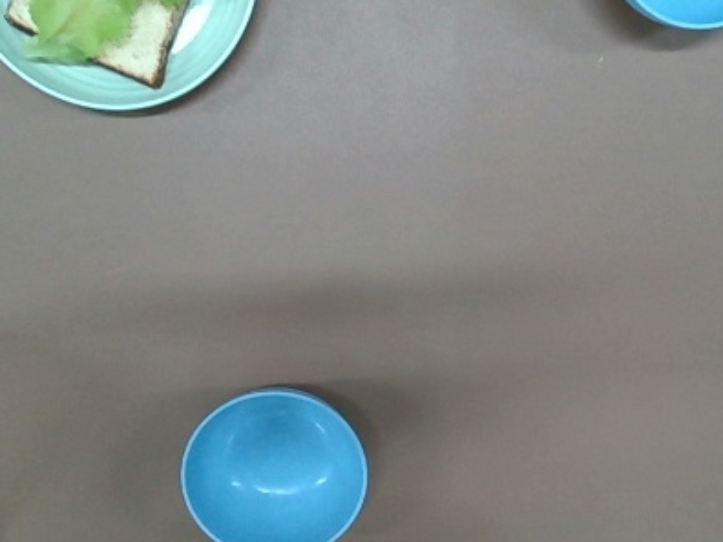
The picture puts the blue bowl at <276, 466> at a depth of 22.1 inches.
